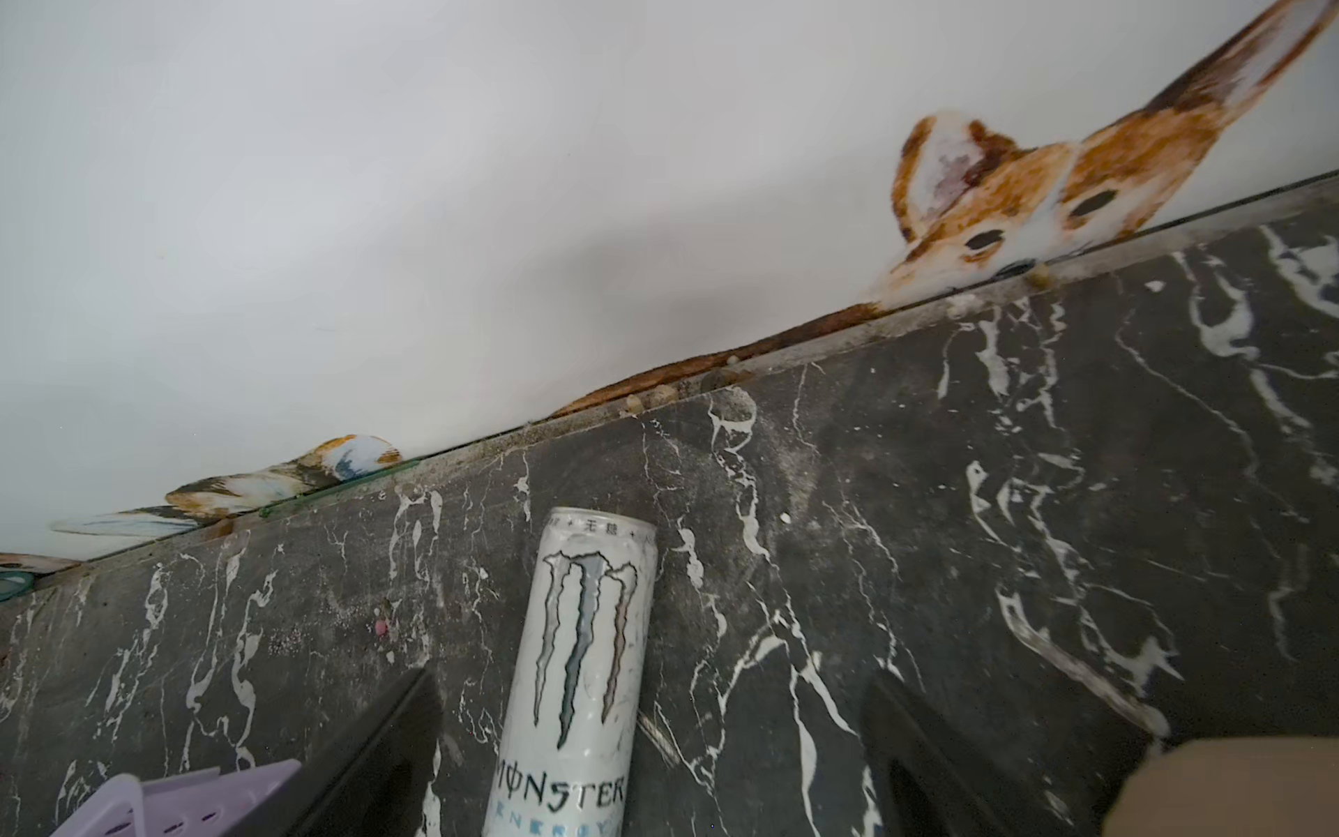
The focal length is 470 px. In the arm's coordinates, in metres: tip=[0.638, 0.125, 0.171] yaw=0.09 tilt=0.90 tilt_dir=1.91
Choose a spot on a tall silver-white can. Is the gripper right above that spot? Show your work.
Tall silver-white can: at (565, 754)
Going straight down, the gripper lands at: (742, 661)
Offset right in the image ~ -0.070 m
Offset up in the image ~ -0.033 m
Image right, in the arm's axes = (cos(yaw), sin(yaw)) = (cos(0.09), sin(0.09)) = (0.996, 0.090)
Image up, in the arm's axes = (-sin(yaw), cos(yaw)) = (-0.090, 0.996)
Move = offset right * image right + offset up * image up = -0.070 * (0.996, 0.090) + (-0.033) * (-0.090, 0.996) = (-0.067, -0.039) m
Goal = tip + move = (0.638, 0.125) + (-0.067, -0.039) = (0.571, 0.086) m
Distance to move = sqrt((-0.067)**2 + (-0.039)**2) = 0.078 m
Lined up (within 0.02 m)? 0.078 >= 0.02, so no
